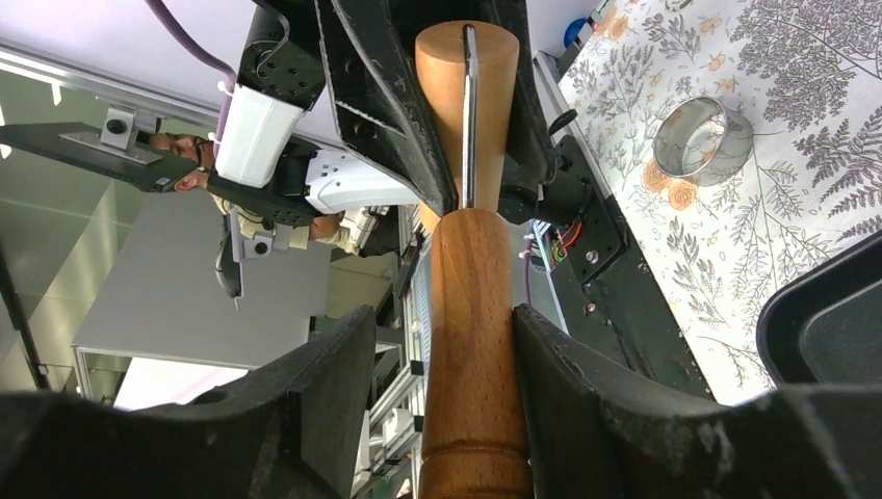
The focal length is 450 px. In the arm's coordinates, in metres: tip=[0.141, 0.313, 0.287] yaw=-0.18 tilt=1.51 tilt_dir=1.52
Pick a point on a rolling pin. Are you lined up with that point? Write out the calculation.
Rolling pin: pixel (475, 452)
Where the gripper would land if lowered straight down: right of the image
Gap right in the image: about 0.025 m (measured parallel to the ground, though from here the point appears left of the landing spot)
Gap up in the image: about -0.048 m
Image right, in the arm's axes = (cos(yaw), sin(yaw)) = (cos(-0.18), sin(-0.18)) = (0.984, -0.179)
Image up, in the arm's axes = (-sin(yaw), cos(yaw)) = (0.179, 0.984)
Move = gap right * image right + gap up * image up = 0.025 * (0.984, -0.179) + (-0.048) * (0.179, 0.984) = (0.016, -0.052) m
Target = tip + move = (0.141, 0.313) + (0.016, -0.052) = (0.157, 0.261) m
Length of the move = sqrt(0.016^2 + (-0.052)^2) = 0.054 m
Lined up (within 0.02 m)? 0.054 >= 0.02, so no
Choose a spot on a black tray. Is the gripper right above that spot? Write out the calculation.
Black tray: pixel (819, 326)
Where the gripper would land if lowered straight down: right of the image
Gap right in the image: about -0.015 m
Gap up in the image: about 0.049 m
Image right, in the arm's axes = (cos(yaw), sin(yaw)) = (cos(-0.18), sin(-0.18)) = (0.984, -0.179)
Image up, in the arm's axes = (-sin(yaw), cos(yaw)) = (0.179, 0.984)
Move = gap right * image right + gap up * image up = -0.015 * (0.984, -0.179) + 0.049 * (0.179, 0.984) = (-0.006, 0.051) m
Target = tip + move = (0.141, 0.313) + (-0.006, 0.051) = (0.135, 0.364) m
Length of the move = sqrt((-0.006)^2 + 0.051^2) = 0.051 m
Lined up (within 0.02 m)? 0.051 >= 0.02, so no
